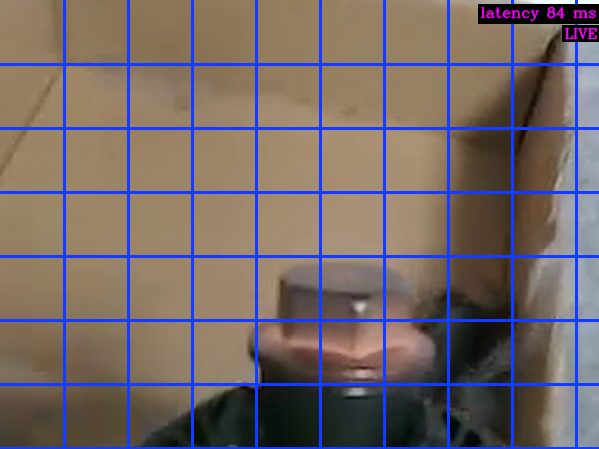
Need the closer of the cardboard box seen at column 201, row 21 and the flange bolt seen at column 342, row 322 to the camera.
flange bolt
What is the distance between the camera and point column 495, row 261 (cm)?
30.0
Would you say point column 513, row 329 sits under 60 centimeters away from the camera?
Yes.
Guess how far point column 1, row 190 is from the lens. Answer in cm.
30.5
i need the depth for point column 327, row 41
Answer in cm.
31.8
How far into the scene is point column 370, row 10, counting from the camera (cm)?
30.7
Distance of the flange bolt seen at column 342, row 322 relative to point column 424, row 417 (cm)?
1.6
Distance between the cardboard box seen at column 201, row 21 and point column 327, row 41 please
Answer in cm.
3.9
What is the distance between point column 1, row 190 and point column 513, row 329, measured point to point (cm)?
15.2
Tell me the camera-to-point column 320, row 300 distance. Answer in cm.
11.5
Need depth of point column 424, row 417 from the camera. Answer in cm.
11.9
